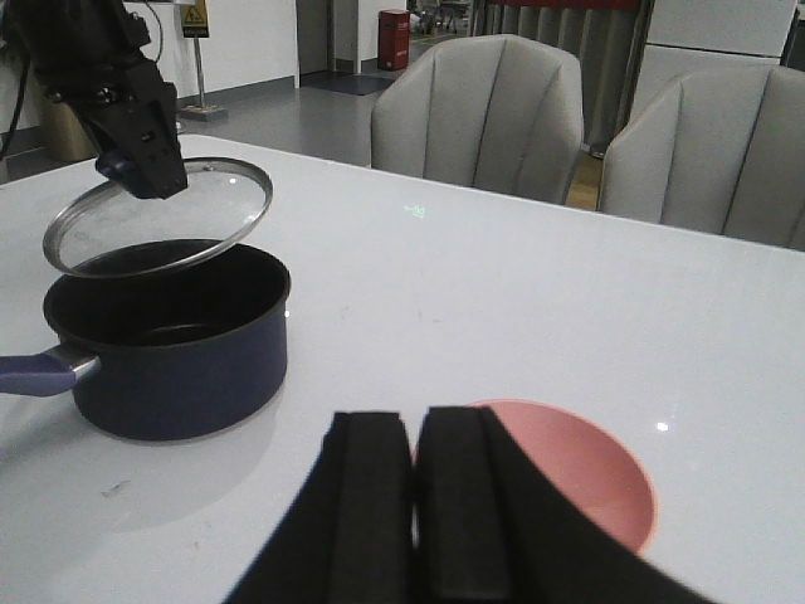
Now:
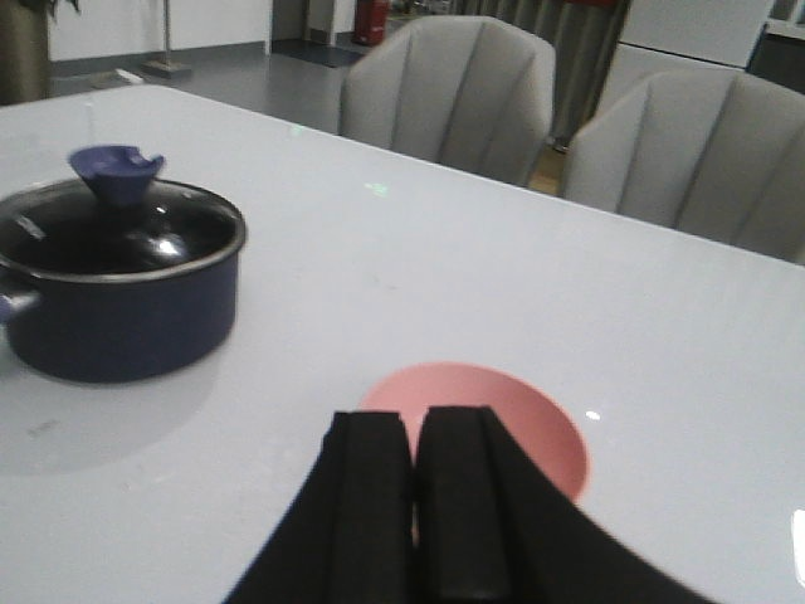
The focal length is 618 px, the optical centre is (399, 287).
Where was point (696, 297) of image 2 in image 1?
[751, 306]
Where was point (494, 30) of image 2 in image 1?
[517, 47]
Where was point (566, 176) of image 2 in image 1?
[604, 188]
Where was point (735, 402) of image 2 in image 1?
[802, 416]
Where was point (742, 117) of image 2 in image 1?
[783, 112]
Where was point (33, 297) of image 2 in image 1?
[94, 363]
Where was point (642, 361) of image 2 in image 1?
[700, 379]
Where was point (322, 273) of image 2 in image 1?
[367, 311]
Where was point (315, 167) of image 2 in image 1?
[352, 204]
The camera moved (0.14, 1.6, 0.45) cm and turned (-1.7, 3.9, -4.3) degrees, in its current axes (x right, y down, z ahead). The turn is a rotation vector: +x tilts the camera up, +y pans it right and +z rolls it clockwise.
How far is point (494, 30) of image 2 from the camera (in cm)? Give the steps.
Match in image 1: (517, 47)
Lens distortion: small
With the camera's turn undone = (517, 47) rotated by (1.7, -3.9, 4.3) degrees = (493, 37)
Shift in y = 37 - 30 = 7 px, too small to triangulate
Depth: about 135.5 cm
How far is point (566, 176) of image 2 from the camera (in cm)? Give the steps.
Match in image 1: (604, 188)
Lens distortion: small
With the camera's turn undone = (604, 188) rotated by (1.7, -3.9, 4.3) degrees = (567, 185)
Shift in y = 185 - 176 = 9 px, too small to triangulate
Depth: about 121.1 cm
